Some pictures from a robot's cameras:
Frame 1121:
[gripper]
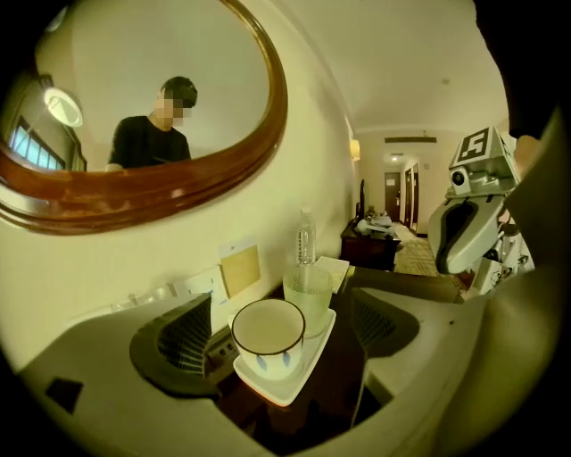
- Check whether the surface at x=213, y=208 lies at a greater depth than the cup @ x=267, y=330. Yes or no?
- Yes
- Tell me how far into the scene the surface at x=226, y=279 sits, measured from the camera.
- 260 mm
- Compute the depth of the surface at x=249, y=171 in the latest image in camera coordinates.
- 264 mm
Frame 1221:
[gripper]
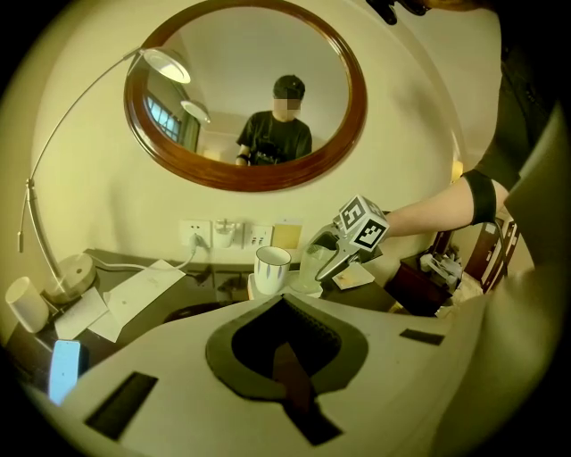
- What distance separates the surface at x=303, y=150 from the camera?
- 368 mm
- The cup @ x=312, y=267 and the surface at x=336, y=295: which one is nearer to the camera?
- The cup @ x=312, y=267
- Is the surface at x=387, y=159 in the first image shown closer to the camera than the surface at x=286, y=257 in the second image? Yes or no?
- No
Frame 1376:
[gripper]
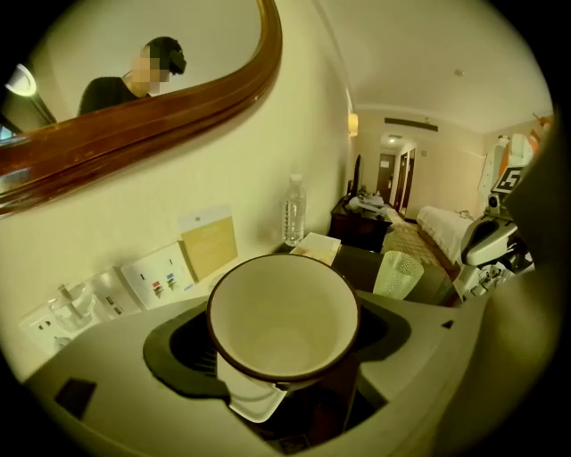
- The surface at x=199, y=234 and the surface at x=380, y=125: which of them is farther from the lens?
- The surface at x=380, y=125
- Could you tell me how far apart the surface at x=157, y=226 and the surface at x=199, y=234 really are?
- 67 mm
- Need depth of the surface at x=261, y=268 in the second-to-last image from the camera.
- 260 mm
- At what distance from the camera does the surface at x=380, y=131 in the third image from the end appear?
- 2768 mm
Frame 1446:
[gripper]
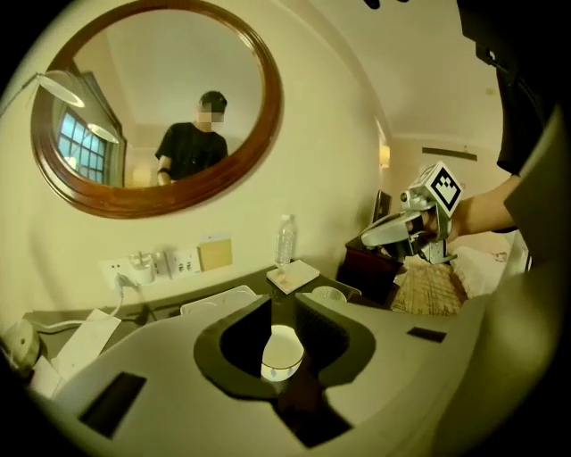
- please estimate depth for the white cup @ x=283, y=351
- 221 mm
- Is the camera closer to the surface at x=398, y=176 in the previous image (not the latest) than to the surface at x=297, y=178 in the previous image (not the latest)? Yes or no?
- No
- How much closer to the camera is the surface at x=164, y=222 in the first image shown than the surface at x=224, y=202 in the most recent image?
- 221 mm
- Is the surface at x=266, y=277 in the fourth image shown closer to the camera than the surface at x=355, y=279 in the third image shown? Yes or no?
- No
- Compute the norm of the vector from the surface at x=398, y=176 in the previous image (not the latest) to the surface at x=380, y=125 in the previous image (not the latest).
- 1632 mm
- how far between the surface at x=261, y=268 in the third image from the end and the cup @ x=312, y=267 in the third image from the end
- 124 mm
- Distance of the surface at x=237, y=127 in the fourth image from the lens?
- 346 mm
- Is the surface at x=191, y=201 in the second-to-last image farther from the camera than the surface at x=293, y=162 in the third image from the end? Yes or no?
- No
